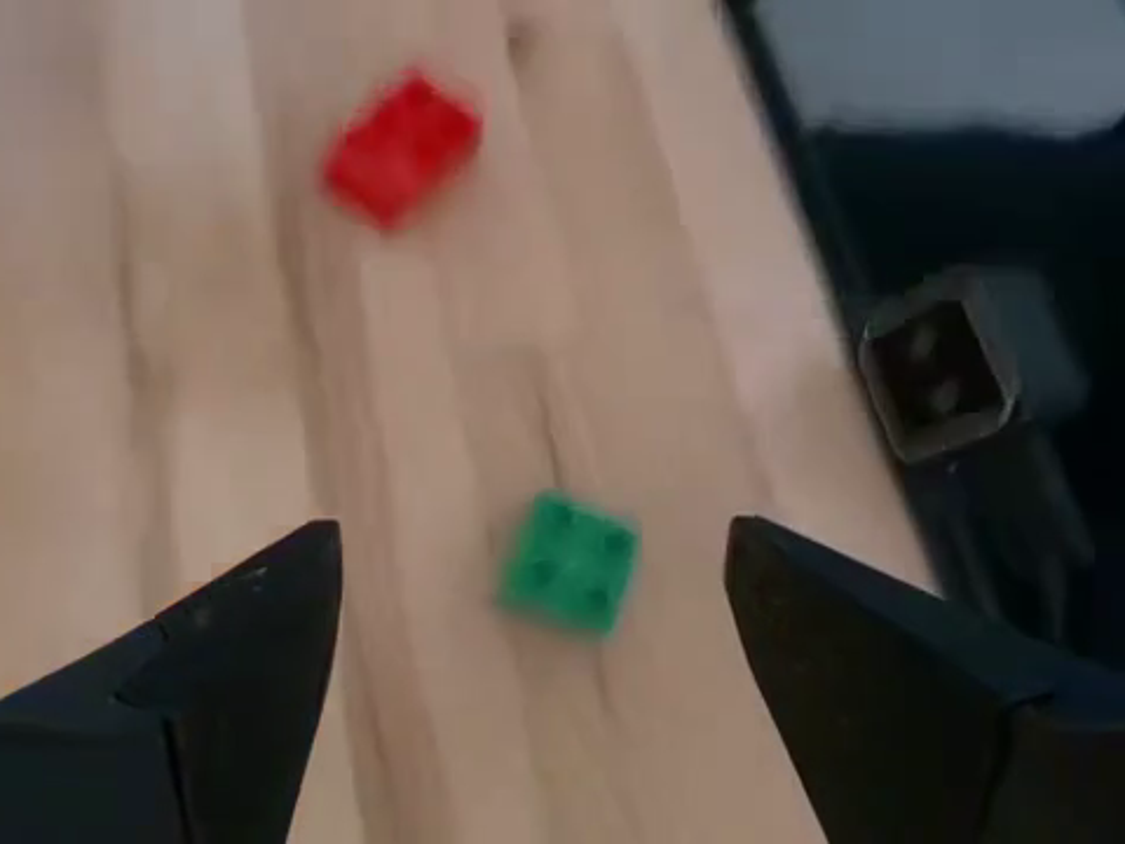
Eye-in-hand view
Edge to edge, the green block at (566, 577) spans 31mm.
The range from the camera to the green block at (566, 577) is 198mm.
